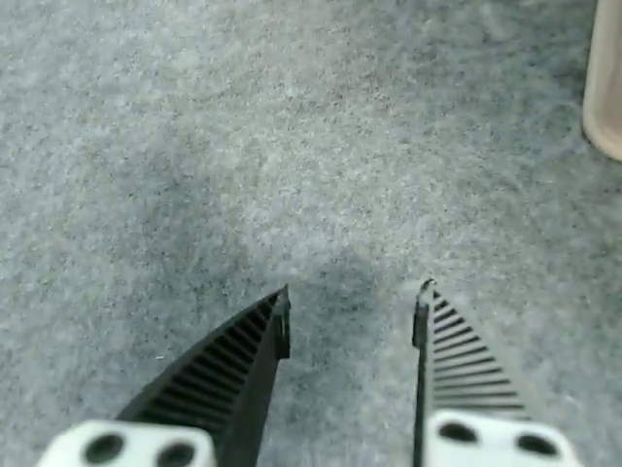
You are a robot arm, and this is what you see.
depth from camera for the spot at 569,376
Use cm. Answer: 13.4
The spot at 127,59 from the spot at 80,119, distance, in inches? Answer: 1.6
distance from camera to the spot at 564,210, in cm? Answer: 14.8
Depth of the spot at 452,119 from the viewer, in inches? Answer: 6.7
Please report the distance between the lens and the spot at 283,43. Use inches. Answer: 8.1
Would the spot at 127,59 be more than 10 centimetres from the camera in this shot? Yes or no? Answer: Yes
